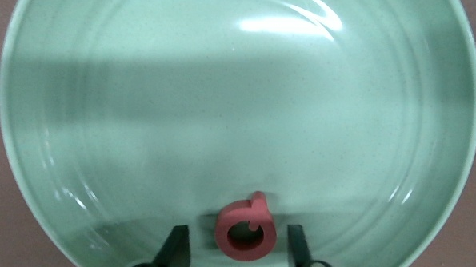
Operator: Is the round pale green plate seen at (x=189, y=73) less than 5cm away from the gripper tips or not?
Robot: No
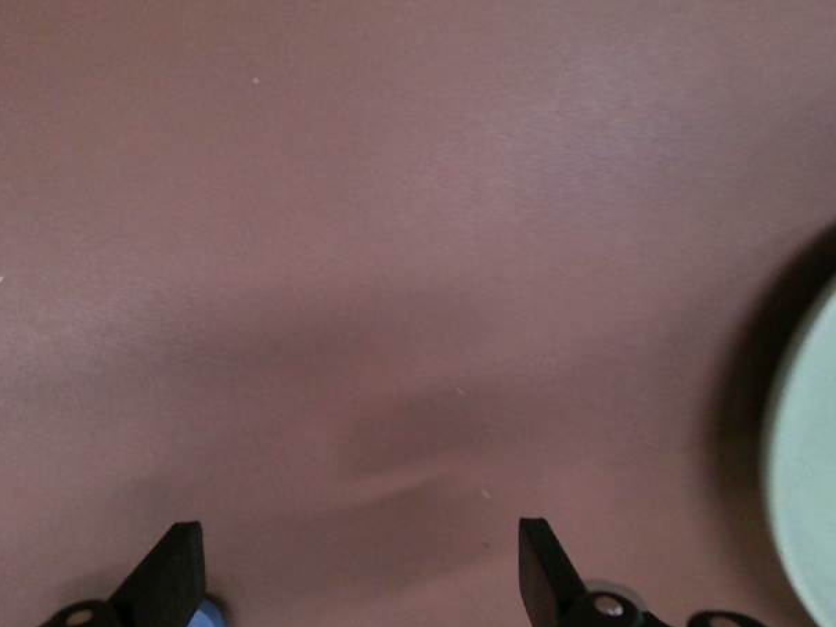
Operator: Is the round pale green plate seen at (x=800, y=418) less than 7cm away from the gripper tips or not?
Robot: No
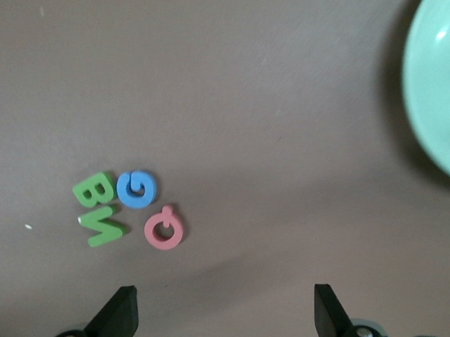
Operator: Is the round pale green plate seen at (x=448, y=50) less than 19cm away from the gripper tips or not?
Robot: No
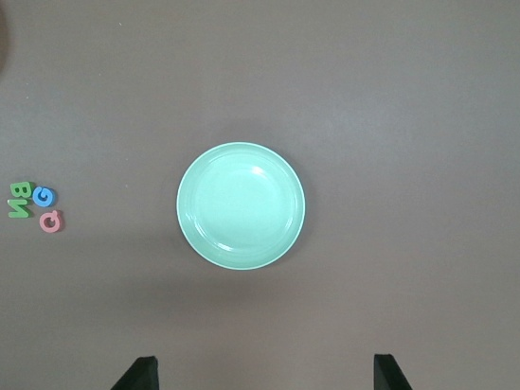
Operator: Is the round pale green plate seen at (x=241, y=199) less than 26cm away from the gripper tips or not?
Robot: No
